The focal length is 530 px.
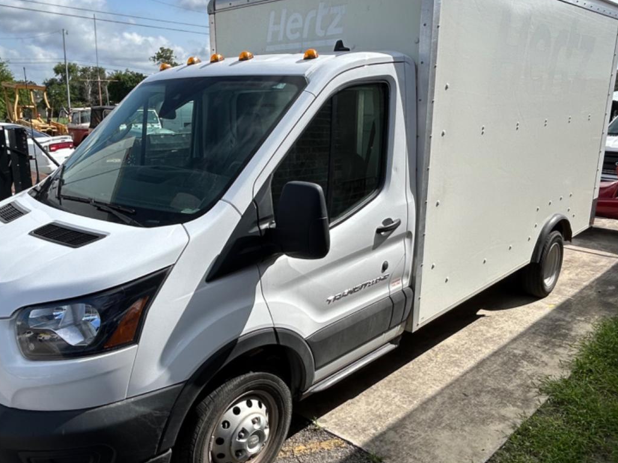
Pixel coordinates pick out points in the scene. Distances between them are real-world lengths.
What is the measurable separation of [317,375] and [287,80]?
1663mm

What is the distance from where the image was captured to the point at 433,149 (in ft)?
11.4

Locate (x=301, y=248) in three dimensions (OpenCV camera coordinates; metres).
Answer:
(-0.04, 0.08, 2.39)

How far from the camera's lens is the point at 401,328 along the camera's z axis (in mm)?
3716

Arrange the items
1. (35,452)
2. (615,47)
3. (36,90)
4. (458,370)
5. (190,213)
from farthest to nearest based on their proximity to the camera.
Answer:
(36,90), (615,47), (458,370), (190,213), (35,452)

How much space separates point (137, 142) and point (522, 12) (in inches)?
120

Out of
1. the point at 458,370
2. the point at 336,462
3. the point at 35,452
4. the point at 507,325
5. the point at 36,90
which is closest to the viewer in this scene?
the point at 35,452

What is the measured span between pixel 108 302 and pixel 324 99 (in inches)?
59.5

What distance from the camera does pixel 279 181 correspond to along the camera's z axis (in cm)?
265

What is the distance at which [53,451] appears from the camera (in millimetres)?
2031

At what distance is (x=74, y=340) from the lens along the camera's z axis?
206cm

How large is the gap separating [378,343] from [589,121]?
3766mm

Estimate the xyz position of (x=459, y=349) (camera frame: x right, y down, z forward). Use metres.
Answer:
(1.26, 0.99, 4.54)

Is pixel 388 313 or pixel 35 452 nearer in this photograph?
pixel 35 452

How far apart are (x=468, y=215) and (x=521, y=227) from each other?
111 cm

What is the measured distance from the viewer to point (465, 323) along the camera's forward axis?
5.10m

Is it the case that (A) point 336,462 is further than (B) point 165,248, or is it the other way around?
(A) point 336,462

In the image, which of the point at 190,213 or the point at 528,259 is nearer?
the point at 190,213

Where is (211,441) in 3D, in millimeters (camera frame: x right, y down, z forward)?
(-471, 1018, 2546)

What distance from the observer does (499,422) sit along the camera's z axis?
3.50 metres

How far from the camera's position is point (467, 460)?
311 centimetres

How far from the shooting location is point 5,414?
206cm

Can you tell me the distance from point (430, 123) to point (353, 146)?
2.08ft
